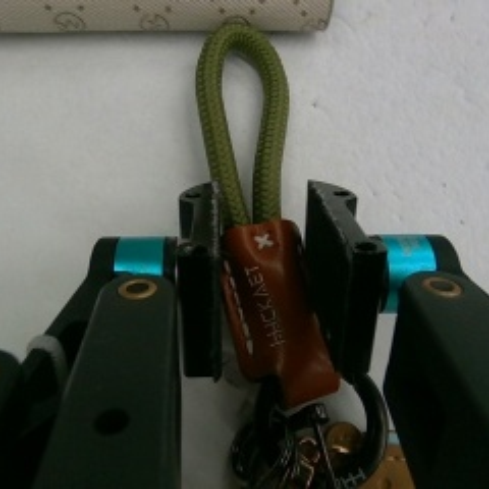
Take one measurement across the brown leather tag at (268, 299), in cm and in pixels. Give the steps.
Real size ≈ 3.8 cm
Edge pixels: (248, 225), (298, 404)
Apparent size = √((298 - 248)² + (404 - 225)²) = 186 px
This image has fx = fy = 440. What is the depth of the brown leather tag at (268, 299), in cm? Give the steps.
Distance = focal length × real size / apparent size = 440 × 3.8 / 186 = 9.0 cm
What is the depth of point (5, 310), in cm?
10.2
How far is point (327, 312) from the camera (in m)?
0.09
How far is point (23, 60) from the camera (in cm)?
13.0
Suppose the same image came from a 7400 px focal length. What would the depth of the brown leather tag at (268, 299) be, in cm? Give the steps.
Distance = focal length × real size / apparent size = 7400 × 3.8 / 186 = 151.2 cm
